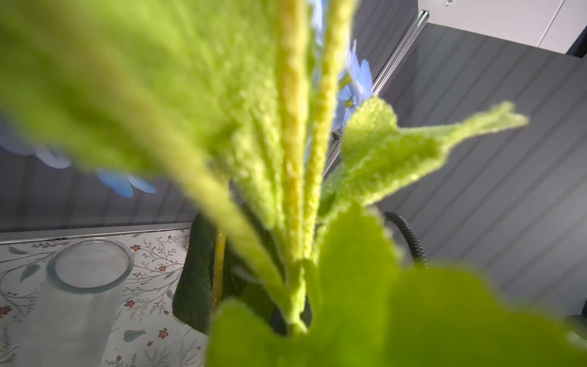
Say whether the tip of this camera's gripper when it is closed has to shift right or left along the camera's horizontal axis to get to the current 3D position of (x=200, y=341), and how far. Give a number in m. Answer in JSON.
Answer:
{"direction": "left", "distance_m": 0.181}

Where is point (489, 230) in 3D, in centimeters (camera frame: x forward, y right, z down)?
(59.9, 57.0, 12.7)

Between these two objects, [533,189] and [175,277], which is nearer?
[175,277]

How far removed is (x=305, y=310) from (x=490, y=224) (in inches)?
30.36

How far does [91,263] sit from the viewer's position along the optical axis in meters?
0.229

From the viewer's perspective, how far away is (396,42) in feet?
2.508

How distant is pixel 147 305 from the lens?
15.54 inches

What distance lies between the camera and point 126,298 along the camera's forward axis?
1.261ft

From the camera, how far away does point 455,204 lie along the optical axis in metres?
0.649

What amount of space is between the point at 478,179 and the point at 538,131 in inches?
6.90

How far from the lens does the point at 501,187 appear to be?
0.592m

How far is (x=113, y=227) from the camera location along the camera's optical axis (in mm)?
481

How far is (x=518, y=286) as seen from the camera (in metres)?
0.559

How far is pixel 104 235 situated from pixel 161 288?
0.557 ft

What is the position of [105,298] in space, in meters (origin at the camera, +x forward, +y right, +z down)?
(0.220, -0.203, 0.115)

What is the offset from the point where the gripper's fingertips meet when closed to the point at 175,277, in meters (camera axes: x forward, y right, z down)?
(0.375, -0.271, 0.148)

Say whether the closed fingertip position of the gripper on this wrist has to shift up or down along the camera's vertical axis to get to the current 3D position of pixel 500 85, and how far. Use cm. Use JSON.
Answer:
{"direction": "up", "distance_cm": 32.9}

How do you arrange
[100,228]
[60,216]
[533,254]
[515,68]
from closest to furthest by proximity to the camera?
[60,216], [100,228], [533,254], [515,68]

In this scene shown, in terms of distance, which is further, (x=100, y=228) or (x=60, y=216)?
(x=100, y=228)

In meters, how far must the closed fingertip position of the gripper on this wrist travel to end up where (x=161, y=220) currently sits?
0.614

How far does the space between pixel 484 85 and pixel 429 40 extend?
0.813 ft

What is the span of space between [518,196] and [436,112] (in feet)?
1.072

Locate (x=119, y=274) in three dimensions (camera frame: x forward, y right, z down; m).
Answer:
(0.230, -0.196, 0.095)

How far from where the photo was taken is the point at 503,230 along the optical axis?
583 millimetres

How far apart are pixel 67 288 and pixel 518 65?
1.045 meters

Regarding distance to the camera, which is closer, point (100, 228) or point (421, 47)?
point (100, 228)

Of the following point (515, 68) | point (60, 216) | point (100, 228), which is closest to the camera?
point (60, 216)
